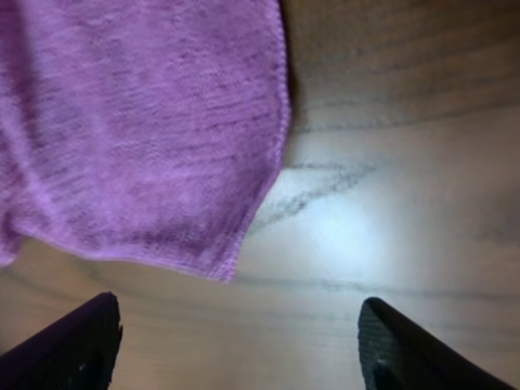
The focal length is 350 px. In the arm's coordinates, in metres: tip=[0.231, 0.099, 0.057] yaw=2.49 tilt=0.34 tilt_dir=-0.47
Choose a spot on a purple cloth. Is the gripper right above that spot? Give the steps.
Purple cloth: at (92, 109)
Going straight down, the gripper lands at: (292, 200)
Error right in the image ≈ -0.098 m
Error up in the image ≈ 0.032 m
Image right, in the arm's axes = (cos(yaw), sin(yaw)) = (cos(2.49), sin(2.49)) = (-0.795, 0.606)
Image up, in the arm's axes = (-sin(yaw), cos(yaw)) = (-0.606, -0.795)
Move = error right × image right + error up × image up = -0.098 × (-0.795, 0.606) + 0.032 × (-0.606, -0.795) = (0.059, -0.085) m
Target = tip + move = (0.231, 0.099) + (0.059, -0.085) = (0.290, 0.014) m
Distance to move = √(0.059² + (-0.085)²) = 0.103 m
Lined up (within 0.02 m)? 0.103 ≥ 0.02, so no
